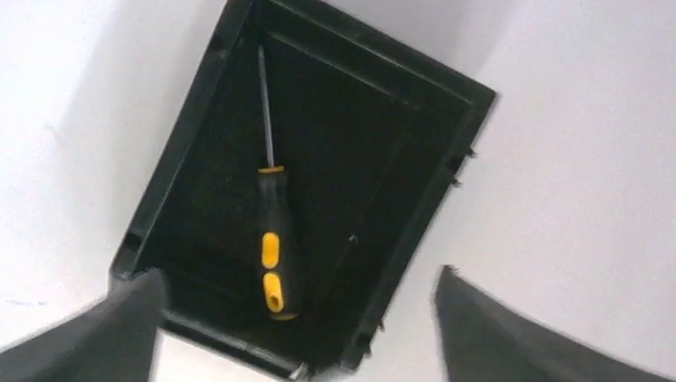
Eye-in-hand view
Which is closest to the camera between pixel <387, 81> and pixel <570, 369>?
pixel <570, 369>
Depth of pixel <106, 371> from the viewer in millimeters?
99 mm
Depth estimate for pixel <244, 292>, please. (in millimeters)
303 mm
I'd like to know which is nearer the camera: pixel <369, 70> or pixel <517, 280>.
pixel <369, 70>
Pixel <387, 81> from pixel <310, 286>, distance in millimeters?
123 mm
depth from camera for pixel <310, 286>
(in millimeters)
306 mm
